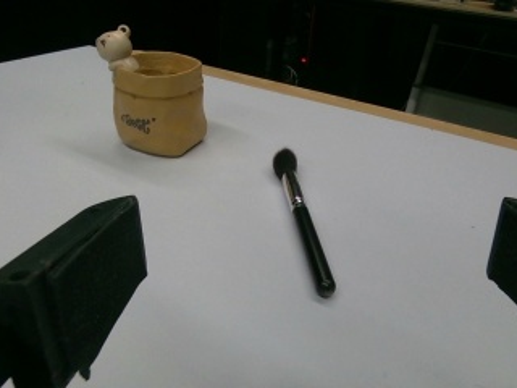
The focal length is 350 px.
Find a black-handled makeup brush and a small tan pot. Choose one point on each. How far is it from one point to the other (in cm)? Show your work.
Black-handled makeup brush: pixel (285, 157), depth ~ 29.9 cm
Small tan pot: pixel (159, 117), depth ~ 30.1 cm
Difference in the image plane ~ 11.4 cm
Depth difference = 30.1 - 29.9 = 0.2 cm
Distance = sqrt(difference in the image plane**2 + depth difference**2) = sqrt(11.4**2 + 0.2**2) = 11.4 cm
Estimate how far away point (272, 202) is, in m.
0.276
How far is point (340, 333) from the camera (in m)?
0.184
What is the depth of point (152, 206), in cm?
26.3
